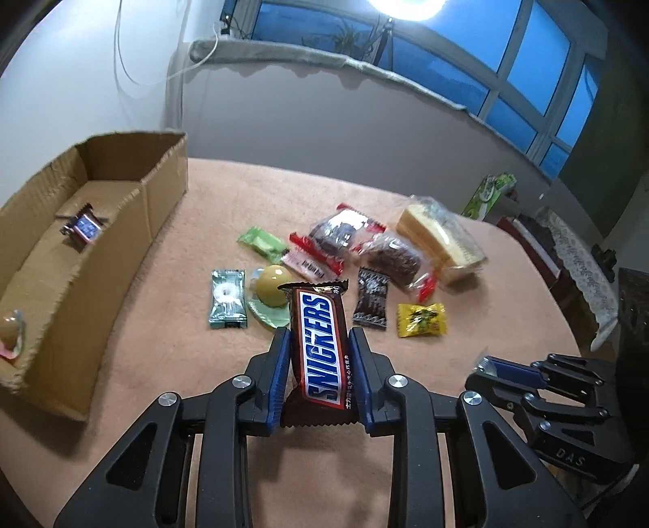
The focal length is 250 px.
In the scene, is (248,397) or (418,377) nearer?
(248,397)

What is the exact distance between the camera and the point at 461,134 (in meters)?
0.648

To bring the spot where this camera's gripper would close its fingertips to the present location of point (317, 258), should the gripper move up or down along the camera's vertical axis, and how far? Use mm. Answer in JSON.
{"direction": "up", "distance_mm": 45}

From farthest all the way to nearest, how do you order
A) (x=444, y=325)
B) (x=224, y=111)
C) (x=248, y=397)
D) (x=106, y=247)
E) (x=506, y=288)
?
1. (x=224, y=111)
2. (x=506, y=288)
3. (x=444, y=325)
4. (x=106, y=247)
5. (x=248, y=397)

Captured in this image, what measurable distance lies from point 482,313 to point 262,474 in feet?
0.843

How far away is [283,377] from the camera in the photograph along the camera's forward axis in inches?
3.57

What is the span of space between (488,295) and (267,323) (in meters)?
0.262

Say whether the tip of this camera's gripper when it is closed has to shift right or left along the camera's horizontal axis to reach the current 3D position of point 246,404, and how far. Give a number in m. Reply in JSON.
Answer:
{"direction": "left", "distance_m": 0.024}

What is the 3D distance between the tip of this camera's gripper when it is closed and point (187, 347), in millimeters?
82

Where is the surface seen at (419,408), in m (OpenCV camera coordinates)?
(0.031, 0.042, 0.064)

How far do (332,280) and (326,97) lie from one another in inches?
23.84

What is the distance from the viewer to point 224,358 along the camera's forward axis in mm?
138

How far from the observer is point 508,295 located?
27.2 centimetres

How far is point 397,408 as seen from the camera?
0.070 metres

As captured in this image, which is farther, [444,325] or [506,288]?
[506,288]

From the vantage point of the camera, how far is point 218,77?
48.5cm

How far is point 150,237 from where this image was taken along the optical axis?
168 millimetres

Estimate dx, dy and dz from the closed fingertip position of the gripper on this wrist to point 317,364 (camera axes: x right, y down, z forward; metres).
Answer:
(0.000, 0.005, -0.028)

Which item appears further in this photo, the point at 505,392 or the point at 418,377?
the point at 418,377

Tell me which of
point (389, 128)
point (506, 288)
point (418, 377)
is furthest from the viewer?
point (389, 128)

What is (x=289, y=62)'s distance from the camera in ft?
1.593

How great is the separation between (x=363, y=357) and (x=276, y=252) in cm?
13.4

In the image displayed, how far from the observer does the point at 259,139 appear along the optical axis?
0.645 m

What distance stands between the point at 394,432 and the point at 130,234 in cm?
17.9

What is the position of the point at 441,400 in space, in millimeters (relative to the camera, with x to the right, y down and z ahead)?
(43, 45, 71)

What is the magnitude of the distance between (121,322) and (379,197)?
330 mm

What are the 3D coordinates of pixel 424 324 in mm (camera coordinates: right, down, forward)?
(86, 44, 190)
